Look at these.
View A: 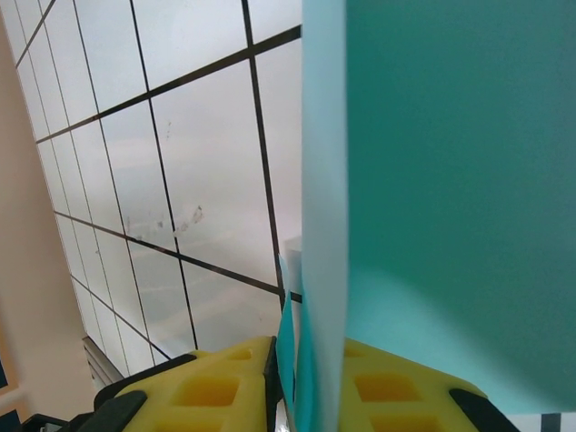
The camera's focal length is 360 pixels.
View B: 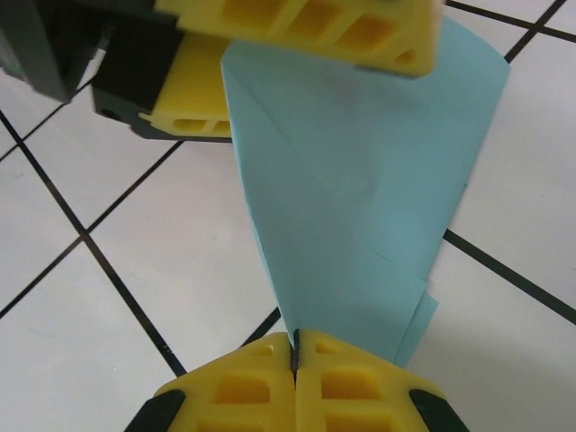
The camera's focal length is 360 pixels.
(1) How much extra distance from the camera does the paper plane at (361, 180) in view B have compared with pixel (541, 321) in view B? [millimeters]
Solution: 26 mm
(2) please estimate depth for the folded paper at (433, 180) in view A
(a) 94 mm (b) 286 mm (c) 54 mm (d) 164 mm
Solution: (a)
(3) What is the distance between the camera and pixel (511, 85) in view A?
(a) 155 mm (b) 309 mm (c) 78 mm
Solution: (c)
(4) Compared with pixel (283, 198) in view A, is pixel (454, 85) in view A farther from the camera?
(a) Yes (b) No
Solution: (b)
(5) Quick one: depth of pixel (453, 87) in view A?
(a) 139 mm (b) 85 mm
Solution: (b)
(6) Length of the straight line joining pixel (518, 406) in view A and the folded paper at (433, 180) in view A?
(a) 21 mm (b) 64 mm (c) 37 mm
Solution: (b)
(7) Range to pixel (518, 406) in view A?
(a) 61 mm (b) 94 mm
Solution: (b)
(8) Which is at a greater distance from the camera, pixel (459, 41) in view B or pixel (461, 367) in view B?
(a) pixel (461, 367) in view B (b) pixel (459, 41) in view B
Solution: (b)
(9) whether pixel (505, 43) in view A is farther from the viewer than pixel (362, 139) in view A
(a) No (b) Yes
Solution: (a)
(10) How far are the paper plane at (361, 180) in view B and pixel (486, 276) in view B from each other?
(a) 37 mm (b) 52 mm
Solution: (b)
